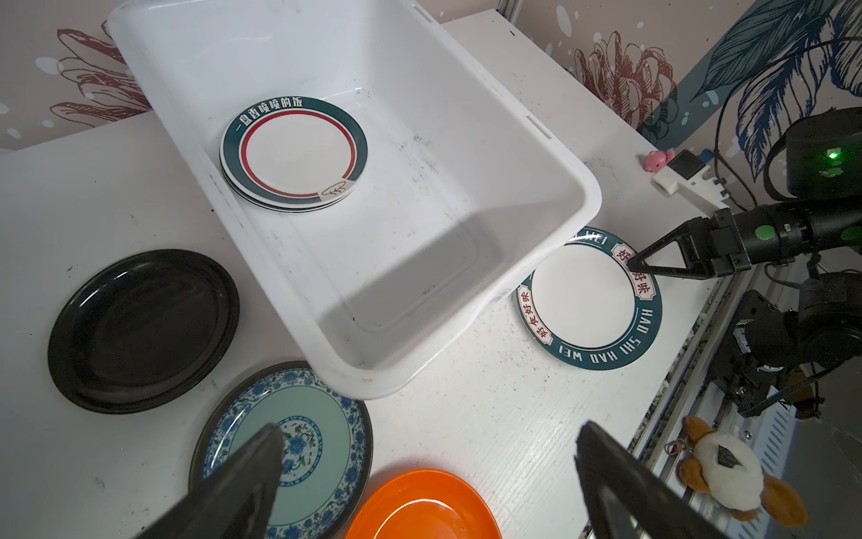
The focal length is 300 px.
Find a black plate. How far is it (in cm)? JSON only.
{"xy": [145, 328], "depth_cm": 29.8}
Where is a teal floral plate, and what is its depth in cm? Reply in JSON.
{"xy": [324, 421], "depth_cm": 29.9}
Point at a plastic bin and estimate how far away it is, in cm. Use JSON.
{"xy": [381, 272], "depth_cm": 38.0}
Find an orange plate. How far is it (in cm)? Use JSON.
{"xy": [426, 504], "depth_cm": 28.6}
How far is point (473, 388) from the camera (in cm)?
34.6
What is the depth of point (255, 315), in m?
0.331
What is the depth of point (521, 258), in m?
0.257
